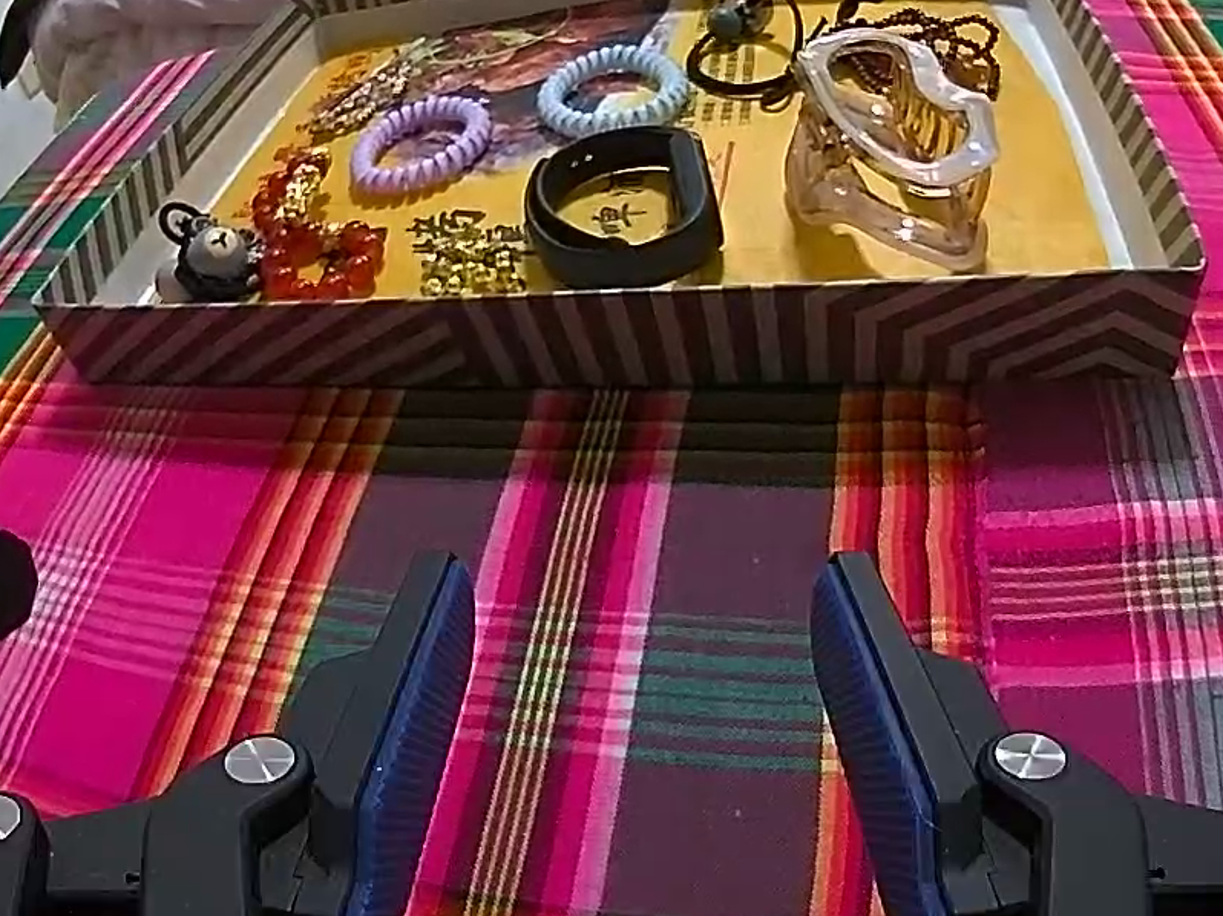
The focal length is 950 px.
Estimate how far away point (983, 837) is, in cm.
7.1
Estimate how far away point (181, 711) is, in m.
0.185
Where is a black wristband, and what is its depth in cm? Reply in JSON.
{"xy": [578, 258], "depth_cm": 24.8}
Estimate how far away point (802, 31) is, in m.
0.347
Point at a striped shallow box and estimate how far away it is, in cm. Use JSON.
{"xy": [1114, 319], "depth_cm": 19.3}
